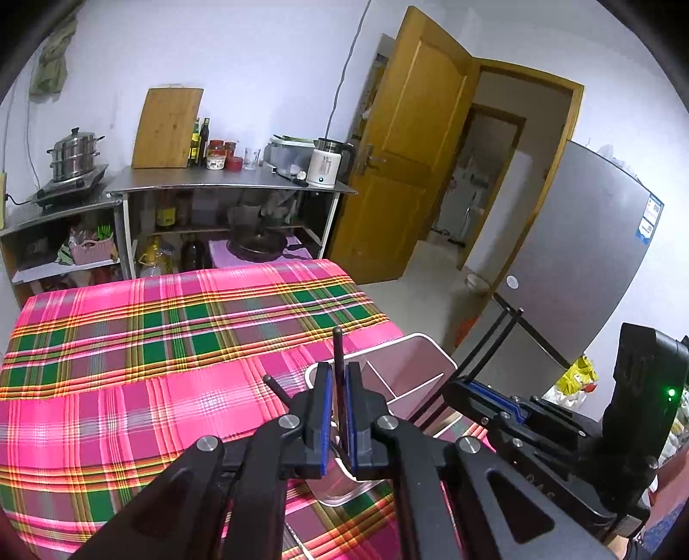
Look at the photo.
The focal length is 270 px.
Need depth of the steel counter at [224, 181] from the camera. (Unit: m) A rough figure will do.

0.97 meters.

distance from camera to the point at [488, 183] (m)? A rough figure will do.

3.13 meters.

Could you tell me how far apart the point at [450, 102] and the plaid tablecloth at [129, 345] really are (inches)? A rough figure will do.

78 inches.

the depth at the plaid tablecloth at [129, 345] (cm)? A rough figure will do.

29 centimeters.

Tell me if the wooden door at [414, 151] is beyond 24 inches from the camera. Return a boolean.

True

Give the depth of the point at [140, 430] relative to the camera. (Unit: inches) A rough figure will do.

8 inches.

